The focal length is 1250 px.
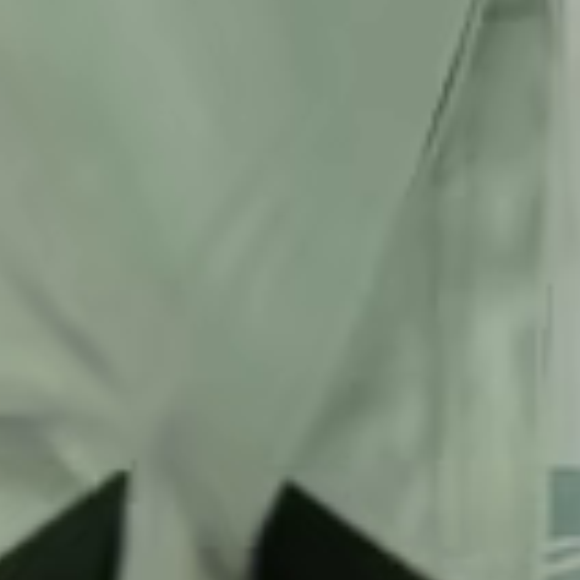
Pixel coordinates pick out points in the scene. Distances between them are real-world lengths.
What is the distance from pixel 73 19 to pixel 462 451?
108mm

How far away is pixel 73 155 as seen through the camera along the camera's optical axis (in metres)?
0.240

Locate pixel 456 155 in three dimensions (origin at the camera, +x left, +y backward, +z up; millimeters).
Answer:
(-29, -223, 24)

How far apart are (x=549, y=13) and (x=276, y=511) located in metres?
0.098

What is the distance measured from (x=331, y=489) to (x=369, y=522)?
0.010 metres

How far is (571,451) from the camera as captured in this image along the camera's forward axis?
0.244 meters

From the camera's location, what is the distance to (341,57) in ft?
0.725

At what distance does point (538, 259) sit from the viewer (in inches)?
8.95

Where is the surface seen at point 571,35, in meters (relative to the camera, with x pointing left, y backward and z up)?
(-0.048, -0.218, 0.043)

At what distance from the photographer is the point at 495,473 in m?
0.239

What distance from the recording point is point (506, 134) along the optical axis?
0.724ft

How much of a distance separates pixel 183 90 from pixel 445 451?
3.27 inches

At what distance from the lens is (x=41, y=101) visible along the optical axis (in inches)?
9.35

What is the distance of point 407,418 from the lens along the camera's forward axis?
0.237m

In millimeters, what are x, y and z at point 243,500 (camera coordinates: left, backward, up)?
(9, -253, -42)

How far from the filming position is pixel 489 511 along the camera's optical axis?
0.242 m

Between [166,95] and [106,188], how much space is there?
0.88 inches

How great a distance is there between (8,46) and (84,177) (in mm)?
29
